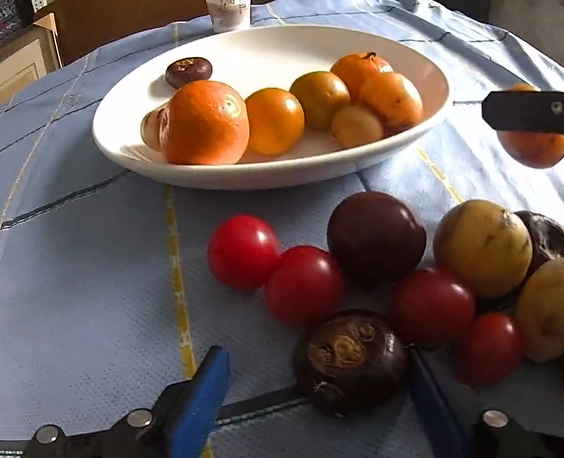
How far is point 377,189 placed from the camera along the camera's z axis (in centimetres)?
18.2

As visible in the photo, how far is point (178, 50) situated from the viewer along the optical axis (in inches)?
11.26

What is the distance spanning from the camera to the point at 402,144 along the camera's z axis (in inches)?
5.92

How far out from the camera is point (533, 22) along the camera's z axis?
100.0 cm

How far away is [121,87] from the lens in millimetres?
241

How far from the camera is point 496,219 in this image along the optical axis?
0.108m

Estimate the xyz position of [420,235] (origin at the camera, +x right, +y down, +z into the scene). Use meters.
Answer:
(0.054, 0.002, 0.125)

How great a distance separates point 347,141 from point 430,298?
0.102 metres

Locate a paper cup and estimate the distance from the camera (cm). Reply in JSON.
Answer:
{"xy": [227, 3], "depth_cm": 38.7}

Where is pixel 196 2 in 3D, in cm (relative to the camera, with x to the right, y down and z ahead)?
(-33.3, -83.9, 100.9)

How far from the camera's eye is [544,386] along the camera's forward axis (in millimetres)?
99

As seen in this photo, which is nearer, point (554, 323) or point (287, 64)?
point (554, 323)

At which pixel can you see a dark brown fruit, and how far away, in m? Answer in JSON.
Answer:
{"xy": [349, 371], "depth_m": 0.100}

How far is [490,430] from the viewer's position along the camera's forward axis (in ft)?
0.185

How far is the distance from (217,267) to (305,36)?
0.911 feet

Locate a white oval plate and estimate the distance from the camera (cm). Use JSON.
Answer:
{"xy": [285, 173], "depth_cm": 14.5}

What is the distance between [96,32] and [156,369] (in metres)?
1.305

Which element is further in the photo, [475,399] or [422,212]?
[422,212]

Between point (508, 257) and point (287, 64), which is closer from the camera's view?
point (508, 257)

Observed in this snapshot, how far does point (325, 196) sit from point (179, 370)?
114 mm
